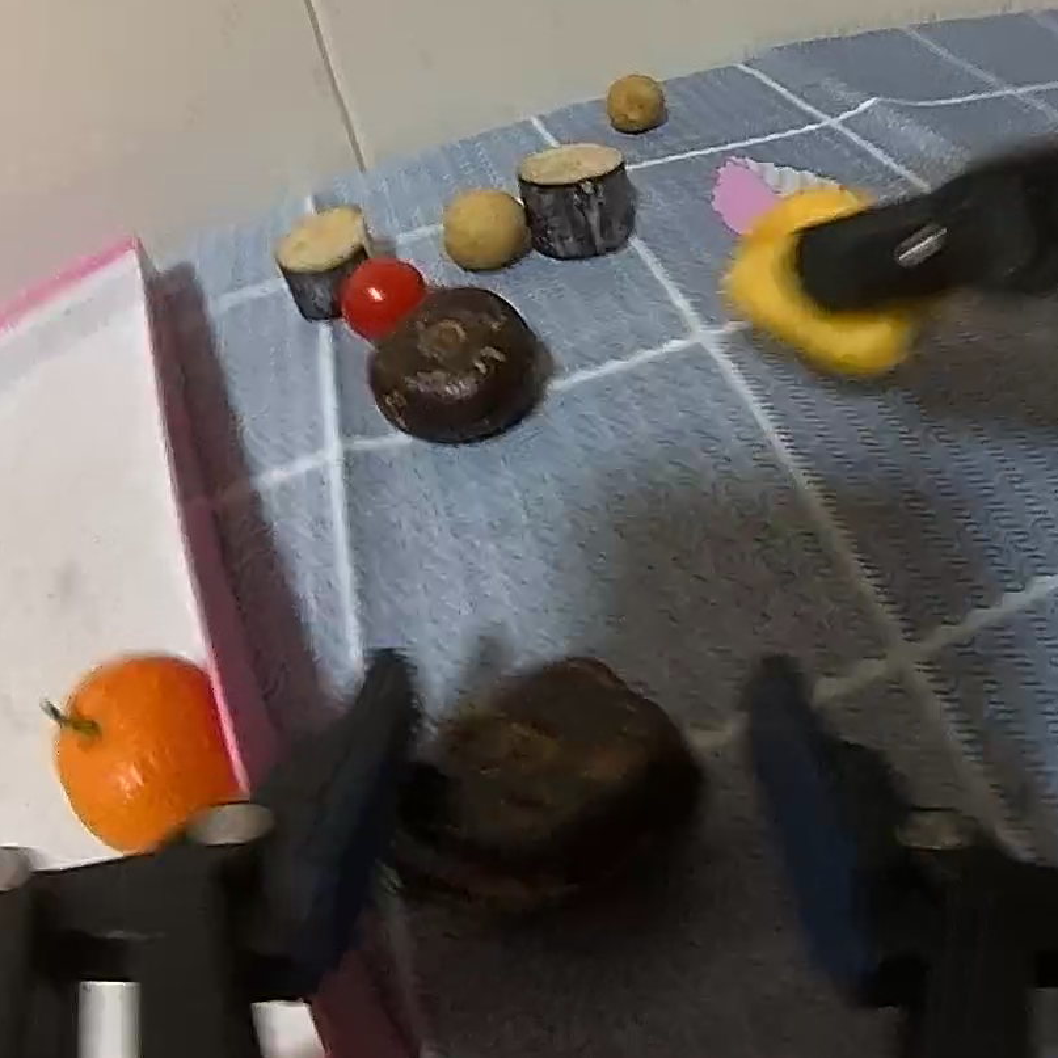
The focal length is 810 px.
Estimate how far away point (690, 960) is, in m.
0.113
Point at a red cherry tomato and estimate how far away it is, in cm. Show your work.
Pixel: (384, 287)
Opposite edges: (348, 324), (408, 264)
Size in pixels = sqrt((408 - 348)^2 + (324 - 264)^2) = 85 px
True size ≈ 2.5 cm
Depth = focal length * true size / size in pixels = 810 * 2.5 / 85 = 23.8 cm
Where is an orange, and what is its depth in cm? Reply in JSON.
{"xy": [137, 737], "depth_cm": 11.8}
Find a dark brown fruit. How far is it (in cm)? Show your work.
Pixel: (456, 376)
Opposite edges: (401, 430), (518, 313)
Size in pixels = sqrt((518 - 401)^2 + (430 - 313)^2) = 165 px
True size ≈ 4.1 cm
Depth = focal length * true size / size in pixels = 810 * 4.1 / 165 = 20.1 cm
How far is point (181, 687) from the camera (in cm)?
12.7
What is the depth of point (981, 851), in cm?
7.2
